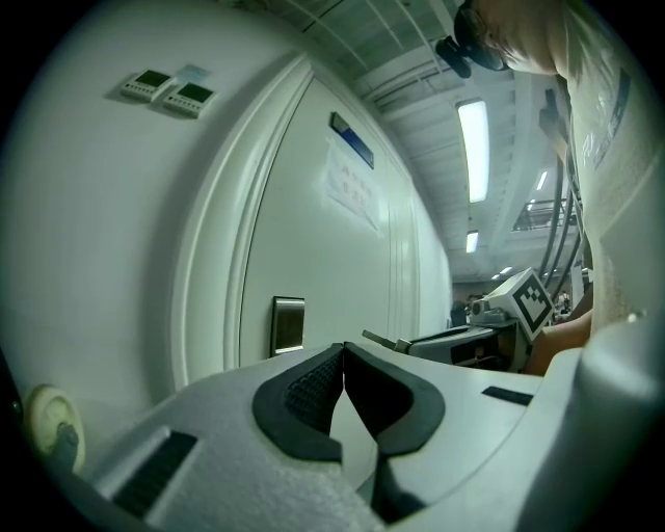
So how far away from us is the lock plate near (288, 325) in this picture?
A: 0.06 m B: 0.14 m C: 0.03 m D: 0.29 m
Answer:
D
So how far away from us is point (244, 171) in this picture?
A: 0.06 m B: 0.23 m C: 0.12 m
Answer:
B
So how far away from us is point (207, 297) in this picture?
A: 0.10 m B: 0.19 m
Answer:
B
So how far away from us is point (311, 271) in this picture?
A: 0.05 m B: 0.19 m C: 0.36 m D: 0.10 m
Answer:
C
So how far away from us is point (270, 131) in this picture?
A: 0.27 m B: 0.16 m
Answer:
A
